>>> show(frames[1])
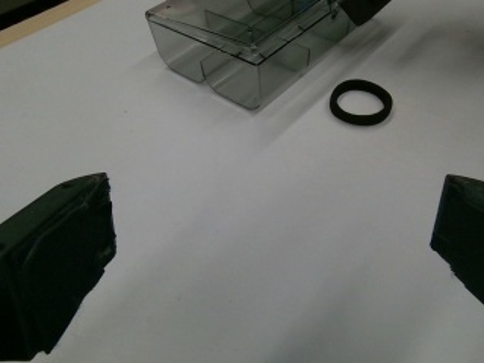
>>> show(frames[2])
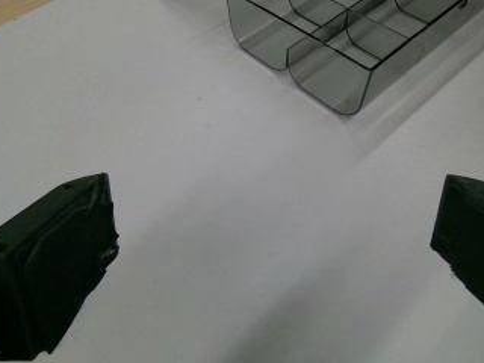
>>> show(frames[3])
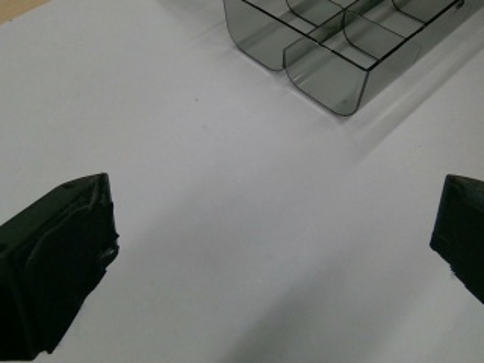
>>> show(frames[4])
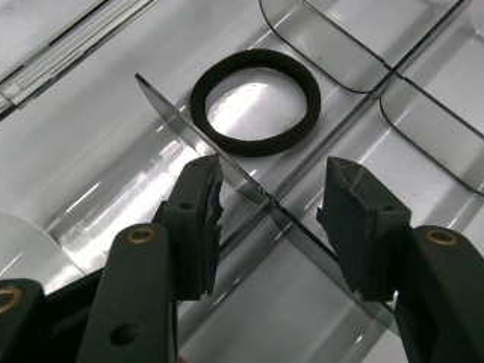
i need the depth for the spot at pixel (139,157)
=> Roughly 5.0 in
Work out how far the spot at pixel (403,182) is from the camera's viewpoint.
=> Roughly 4.8 in
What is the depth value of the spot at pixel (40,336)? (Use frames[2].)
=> Roughly 2.5 in
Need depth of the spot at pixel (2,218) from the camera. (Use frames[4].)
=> Roughly 4.8 in
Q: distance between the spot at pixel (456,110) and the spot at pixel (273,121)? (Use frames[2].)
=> Roughly 4.7 in
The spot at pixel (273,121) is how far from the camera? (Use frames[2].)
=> Roughly 8.5 in
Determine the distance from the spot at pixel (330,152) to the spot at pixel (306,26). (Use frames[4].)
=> Roughly 2.3 in
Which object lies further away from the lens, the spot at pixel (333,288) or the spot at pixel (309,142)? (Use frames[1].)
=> The spot at pixel (309,142)
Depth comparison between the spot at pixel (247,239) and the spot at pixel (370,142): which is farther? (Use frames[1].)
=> The spot at pixel (370,142)
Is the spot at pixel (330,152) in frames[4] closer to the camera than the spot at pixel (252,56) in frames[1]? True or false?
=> True
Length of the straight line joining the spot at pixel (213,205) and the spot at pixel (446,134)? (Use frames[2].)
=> Roughly 5.9 in
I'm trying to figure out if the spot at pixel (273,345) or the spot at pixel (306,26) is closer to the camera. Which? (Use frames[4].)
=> The spot at pixel (273,345)
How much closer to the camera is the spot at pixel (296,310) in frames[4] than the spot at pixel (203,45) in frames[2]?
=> 6.0 in
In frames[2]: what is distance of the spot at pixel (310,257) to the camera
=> Roughly 6.6 in
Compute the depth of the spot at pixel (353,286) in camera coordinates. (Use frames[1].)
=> Roughly 6.5 in
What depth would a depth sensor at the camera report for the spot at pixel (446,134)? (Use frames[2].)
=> Roughly 7.8 in
